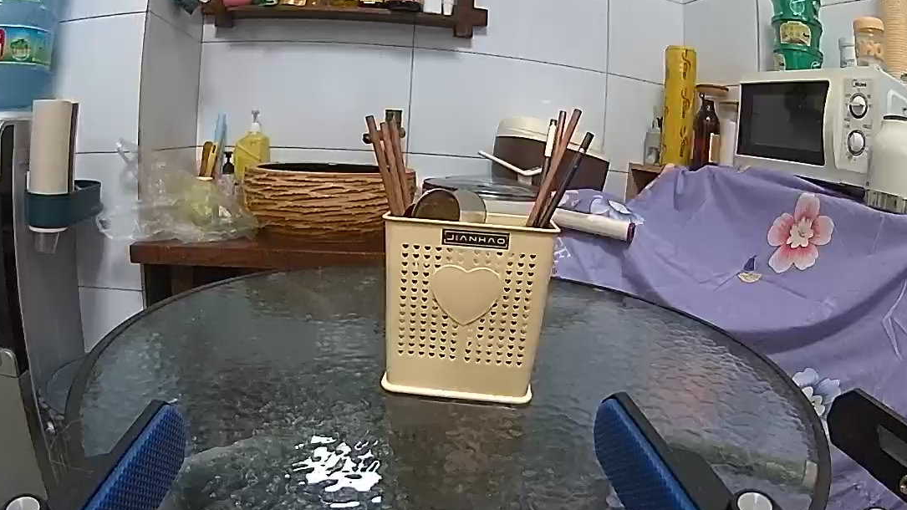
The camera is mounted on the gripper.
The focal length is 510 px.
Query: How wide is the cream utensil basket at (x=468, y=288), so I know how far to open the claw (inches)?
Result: 5.2 inches
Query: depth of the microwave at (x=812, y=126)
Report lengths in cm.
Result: 80.3 centimeters
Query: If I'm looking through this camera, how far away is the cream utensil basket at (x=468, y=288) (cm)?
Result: 41.4 centimeters
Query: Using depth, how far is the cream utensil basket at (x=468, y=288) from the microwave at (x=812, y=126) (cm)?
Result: 97.7 centimeters
